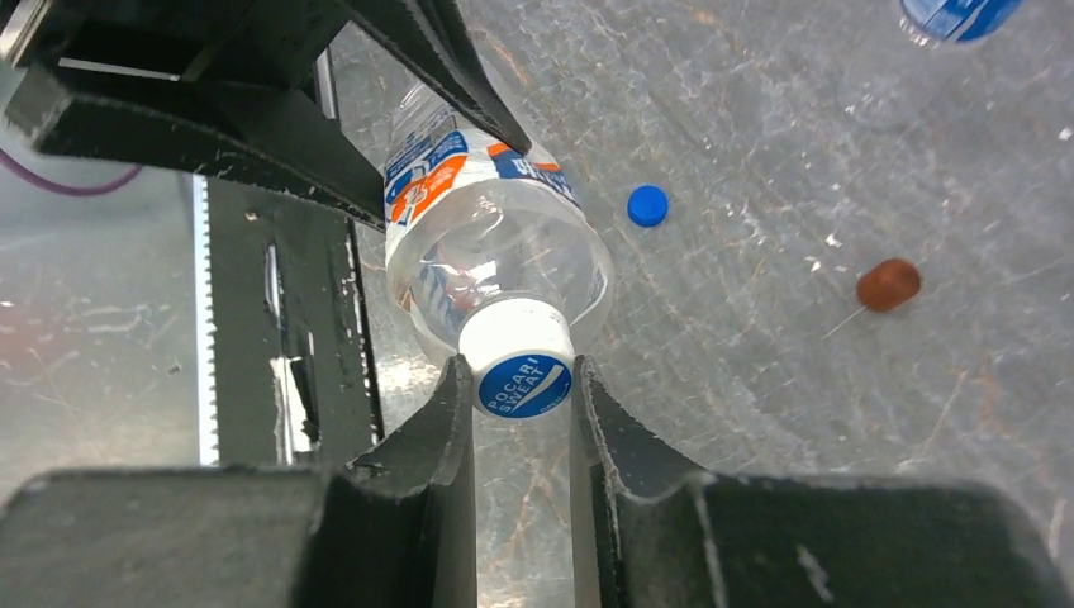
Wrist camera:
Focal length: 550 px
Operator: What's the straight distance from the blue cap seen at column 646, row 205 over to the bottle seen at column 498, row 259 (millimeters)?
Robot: 276 millimeters.
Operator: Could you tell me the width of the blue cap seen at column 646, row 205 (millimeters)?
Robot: 30 millimeters.
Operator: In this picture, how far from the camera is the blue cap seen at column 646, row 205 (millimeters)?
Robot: 410 millimeters.
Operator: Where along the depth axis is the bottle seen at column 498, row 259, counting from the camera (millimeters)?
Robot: 157 millimeters.
